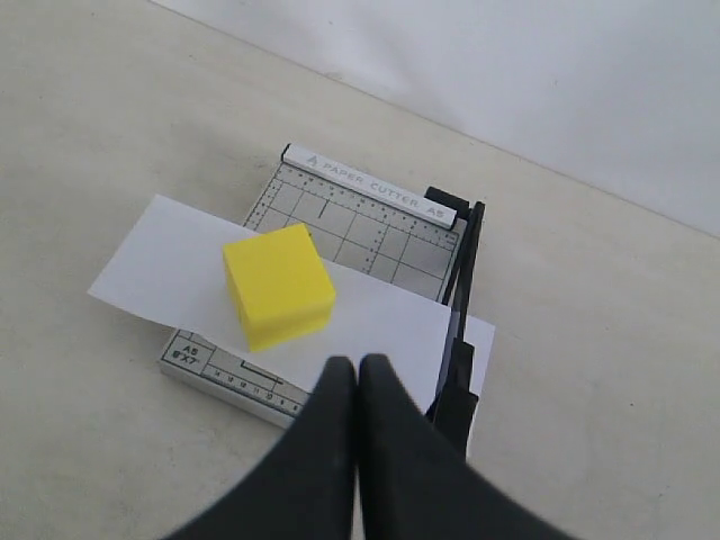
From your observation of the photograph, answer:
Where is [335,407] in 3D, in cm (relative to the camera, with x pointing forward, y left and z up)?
(9.3, 0.3, -2.8)

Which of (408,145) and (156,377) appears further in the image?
(408,145)

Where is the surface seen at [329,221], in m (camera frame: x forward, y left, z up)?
(0.479, 0.022, 0.015)

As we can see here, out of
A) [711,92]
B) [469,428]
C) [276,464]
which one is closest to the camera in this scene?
[276,464]

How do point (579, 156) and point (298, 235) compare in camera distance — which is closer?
point (298, 235)

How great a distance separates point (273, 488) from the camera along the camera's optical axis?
7.1 cm

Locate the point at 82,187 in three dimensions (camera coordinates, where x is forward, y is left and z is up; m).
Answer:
(0.499, 0.242, 0.046)

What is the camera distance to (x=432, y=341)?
0.44 m

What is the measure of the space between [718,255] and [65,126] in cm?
66.0

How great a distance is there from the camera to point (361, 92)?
0.62m

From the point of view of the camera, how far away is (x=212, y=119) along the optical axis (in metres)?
0.56

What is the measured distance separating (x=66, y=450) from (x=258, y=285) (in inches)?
7.06

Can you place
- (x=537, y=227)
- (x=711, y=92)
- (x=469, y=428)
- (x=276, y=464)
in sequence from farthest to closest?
(x=537, y=227) → (x=711, y=92) → (x=469, y=428) → (x=276, y=464)

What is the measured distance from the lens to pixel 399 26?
537mm

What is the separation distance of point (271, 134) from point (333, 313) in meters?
0.22

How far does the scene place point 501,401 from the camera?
0.46 meters

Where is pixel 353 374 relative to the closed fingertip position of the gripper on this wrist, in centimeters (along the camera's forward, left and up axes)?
(-1.4, 0.0, 0.8)

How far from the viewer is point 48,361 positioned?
0.42 meters

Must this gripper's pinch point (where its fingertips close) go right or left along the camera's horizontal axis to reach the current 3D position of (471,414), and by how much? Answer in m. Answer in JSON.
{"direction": "right", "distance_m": 0.064}

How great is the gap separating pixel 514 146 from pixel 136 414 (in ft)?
1.45

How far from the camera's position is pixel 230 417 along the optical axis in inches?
16.49

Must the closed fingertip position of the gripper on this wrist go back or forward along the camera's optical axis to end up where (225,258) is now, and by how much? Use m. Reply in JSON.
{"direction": "forward", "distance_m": 0.258}

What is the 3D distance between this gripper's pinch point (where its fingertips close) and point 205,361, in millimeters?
305

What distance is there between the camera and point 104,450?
39.4 centimetres

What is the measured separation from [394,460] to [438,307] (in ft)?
1.25

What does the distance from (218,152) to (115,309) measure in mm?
181

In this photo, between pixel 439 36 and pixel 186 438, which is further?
pixel 439 36
